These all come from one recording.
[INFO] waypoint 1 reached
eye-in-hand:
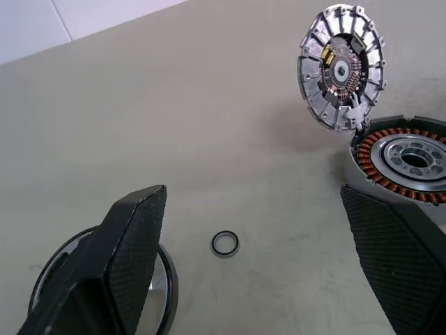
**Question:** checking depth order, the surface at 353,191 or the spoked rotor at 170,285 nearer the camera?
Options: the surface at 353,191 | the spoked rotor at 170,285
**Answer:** the surface at 353,191

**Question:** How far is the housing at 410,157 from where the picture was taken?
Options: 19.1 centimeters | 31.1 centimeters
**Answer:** 19.1 centimeters

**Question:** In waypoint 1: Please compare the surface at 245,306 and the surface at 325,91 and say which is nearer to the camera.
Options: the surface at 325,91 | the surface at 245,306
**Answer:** the surface at 245,306

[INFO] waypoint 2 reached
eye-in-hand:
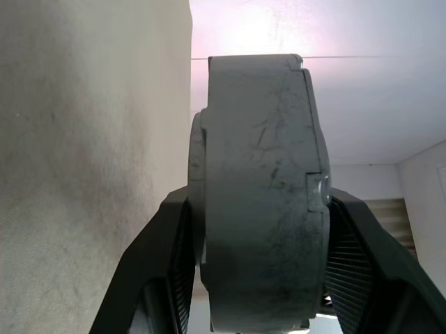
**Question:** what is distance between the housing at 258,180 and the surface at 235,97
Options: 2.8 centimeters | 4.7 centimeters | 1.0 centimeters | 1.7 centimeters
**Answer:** 2.8 centimeters

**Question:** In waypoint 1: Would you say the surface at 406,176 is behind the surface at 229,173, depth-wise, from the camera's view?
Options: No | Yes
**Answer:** No

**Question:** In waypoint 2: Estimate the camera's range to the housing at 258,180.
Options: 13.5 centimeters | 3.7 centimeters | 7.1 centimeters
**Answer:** 7.1 centimeters

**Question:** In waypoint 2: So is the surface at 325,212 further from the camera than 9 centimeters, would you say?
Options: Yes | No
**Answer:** No

